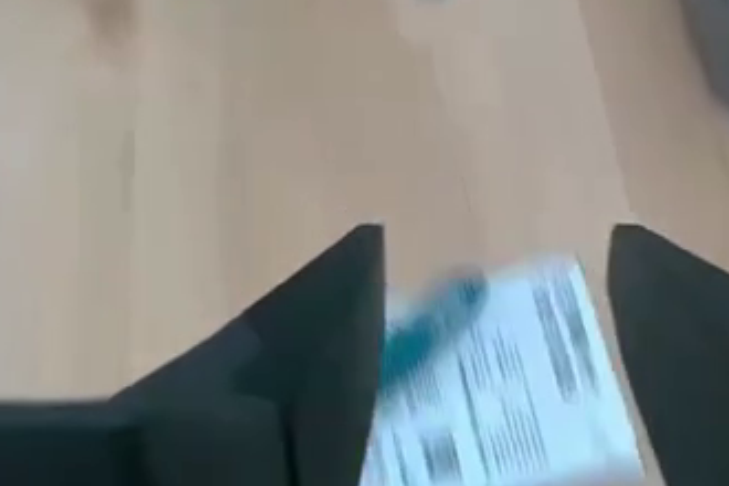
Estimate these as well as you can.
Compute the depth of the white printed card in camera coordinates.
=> approximately 28.6 cm
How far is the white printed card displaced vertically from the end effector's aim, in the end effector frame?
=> down: 13.7 cm
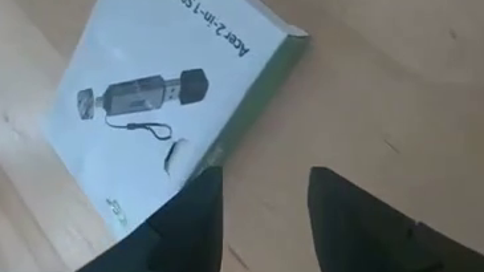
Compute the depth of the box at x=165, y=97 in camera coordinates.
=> approximately 16.4 cm
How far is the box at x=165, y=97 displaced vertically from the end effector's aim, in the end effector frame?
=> up: 0.4 cm
